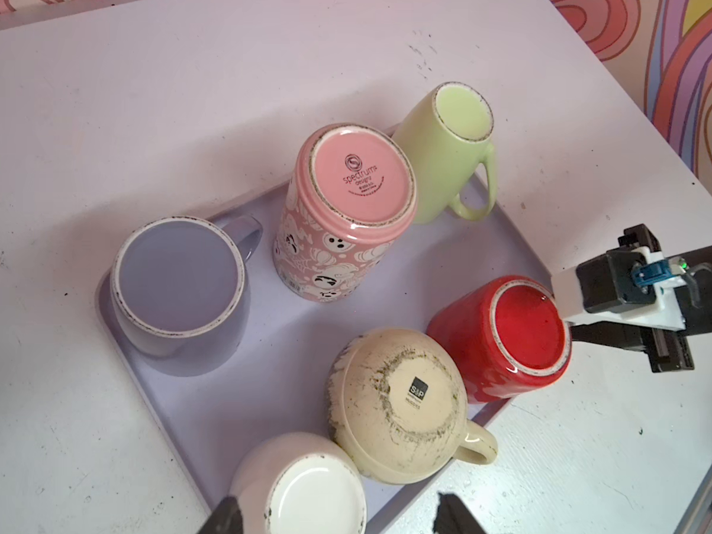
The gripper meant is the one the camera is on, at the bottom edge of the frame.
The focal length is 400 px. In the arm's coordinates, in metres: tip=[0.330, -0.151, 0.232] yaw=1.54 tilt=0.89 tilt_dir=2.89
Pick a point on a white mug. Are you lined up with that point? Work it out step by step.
White mug: at (296, 487)
Where the gripper would land, going straight down: (275, 497)
Offset right in the picture ~ 0.010 m
Offset up in the picture ~ 0.004 m
Picture right, in the arm's axes = (cos(yaw), sin(yaw)) = (cos(1.54), sin(1.54)) = (0.031, 1.000)
Picture up, in the arm's axes = (-sin(yaw), cos(yaw)) = (-1.000, 0.031)
Move = offset right * picture right + offset up * picture up = 0.010 * (0.031, 1.000) + 0.004 * (-1.000, 0.031) = (-0.004, 0.010) m
Target = tip + move = (0.330, -0.151) + (-0.004, 0.010) = (0.326, -0.141) m
Distance to move = sqrt((-0.004)**2 + 0.010**2) = 0.011 m
Lined up (within 0.02 m)? 0.011 < 0.02, so yes
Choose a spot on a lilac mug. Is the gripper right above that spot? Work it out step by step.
Lilac mug: at (177, 280)
Where the gripper would land, going straight down: (275, 497)
Offset right in the picture ~ -0.062 m
Offset up in the picture ~ 0.110 m
Picture right, in the arm's axes = (cos(yaw), sin(yaw)) = (cos(1.54), sin(1.54)) = (0.031, 1.000)
Picture up, in the arm's axes = (-sin(yaw), cos(yaw)) = (-1.000, 0.031)
Move = offset right * picture right + offset up * picture up = -0.062 * (0.031, 1.000) + 0.110 * (-1.000, 0.031) = (-0.112, -0.059) m
Target = tip + move = (0.330, -0.151) + (-0.112, -0.059) = (0.218, -0.210) m
Distance to move = sqrt((-0.112)**2 + (-0.059)**2) = 0.127 m
Lined up (within 0.02 m)? 0.127 >= 0.02, so no
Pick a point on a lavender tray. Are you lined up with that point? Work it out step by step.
Lavender tray: at (256, 398)
Where the gripper would land, going straight down: (275, 497)
Offset right in the picture ~ -0.005 m
Offset up in the picture ~ 0.061 m
Picture right, in the arm's axes = (cos(yaw), sin(yaw)) = (cos(1.54), sin(1.54)) = (0.031, 1.000)
Picture up, in the arm's axes = (-sin(yaw), cos(yaw)) = (-1.000, 0.031)
Move = offset right * picture right + offset up * picture up = -0.005 * (0.031, 1.000) + 0.061 * (-1.000, 0.031) = (-0.061, -0.003) m
Target = tip + move = (0.330, -0.151) + (-0.061, -0.003) = (0.269, -0.154) m
Distance to move = sqrt((-0.061)**2 + (-0.003)**2) = 0.061 m
Lined up (within 0.02 m)? 0.061 >= 0.02, so no
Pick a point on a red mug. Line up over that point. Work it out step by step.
Red mug: at (501, 332)
Where the gripper would land, going straight down: (275, 497)
Offset right in the picture ~ 0.160 m
Offset up in the picture ~ 0.098 m
Picture right, in the arm's axes = (cos(yaw), sin(yaw)) = (cos(1.54), sin(1.54)) = (0.031, 1.000)
Picture up, in the arm's axes = (-sin(yaw), cos(yaw)) = (-1.000, 0.031)
Move = offset right * picture right + offset up * picture up = 0.160 * (0.031, 1.000) + 0.098 * (-1.000, 0.031) = (-0.093, 0.163) m
Target = tip + move = (0.330, -0.151) + (-0.093, 0.163) = (0.237, 0.012) m
Distance to move = sqrt((-0.093)**2 + 0.163**2) = 0.188 m
Lined up before the move (within 0.02 m)? 0.188 >= 0.02, so no
